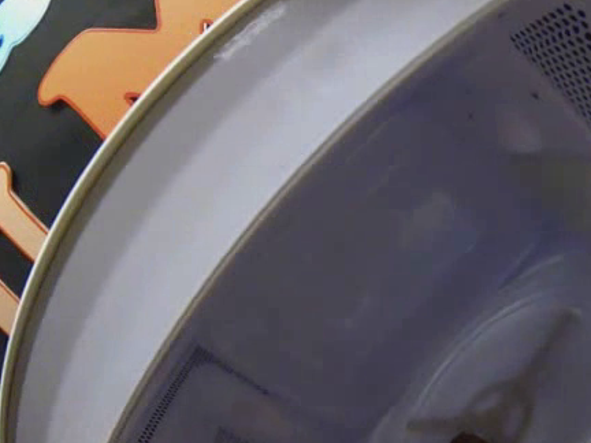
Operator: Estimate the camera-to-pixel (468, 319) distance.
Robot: Around 28.5 centimeters
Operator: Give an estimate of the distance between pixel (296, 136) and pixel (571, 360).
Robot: Around 20.0 centimeters
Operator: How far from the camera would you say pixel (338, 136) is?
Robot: Around 7.6 centimeters
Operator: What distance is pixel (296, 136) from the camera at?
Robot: Around 7.6 centimeters
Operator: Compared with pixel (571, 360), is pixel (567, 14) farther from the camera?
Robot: No
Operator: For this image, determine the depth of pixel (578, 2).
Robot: Around 7.9 centimeters
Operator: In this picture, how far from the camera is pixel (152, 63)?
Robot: Around 55.5 centimeters
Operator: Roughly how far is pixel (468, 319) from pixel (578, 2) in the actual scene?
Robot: Around 25.6 centimeters
